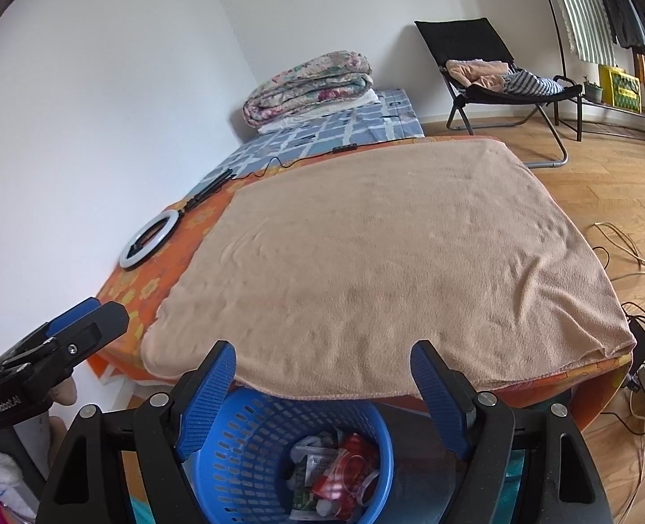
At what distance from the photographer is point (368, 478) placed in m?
0.333

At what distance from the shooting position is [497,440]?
0.051 m

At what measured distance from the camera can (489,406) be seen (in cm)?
6.4

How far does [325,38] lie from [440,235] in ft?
6.077

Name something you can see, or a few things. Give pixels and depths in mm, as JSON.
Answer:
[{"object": "basket", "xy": [240, 460], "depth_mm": 324}, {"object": "tan towel", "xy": [396, 260], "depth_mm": 332}]

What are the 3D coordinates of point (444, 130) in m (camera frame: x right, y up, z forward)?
(0.769, 0.839, 1.468)

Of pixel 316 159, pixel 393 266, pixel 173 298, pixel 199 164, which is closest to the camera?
pixel 393 266

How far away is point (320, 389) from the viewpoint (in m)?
0.246

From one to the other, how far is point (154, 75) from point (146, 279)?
3.345ft

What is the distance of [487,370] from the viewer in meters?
0.199

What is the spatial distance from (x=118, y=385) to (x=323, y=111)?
1.552m

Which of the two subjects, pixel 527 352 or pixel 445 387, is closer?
pixel 445 387

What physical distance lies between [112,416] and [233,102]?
5.979ft

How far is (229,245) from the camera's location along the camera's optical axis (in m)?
0.496

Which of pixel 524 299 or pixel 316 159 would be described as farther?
pixel 316 159

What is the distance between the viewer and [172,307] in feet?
1.359

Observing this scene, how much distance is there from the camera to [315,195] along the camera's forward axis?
0.528m

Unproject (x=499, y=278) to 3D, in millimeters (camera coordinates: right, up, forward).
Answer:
(198, -17, 261)
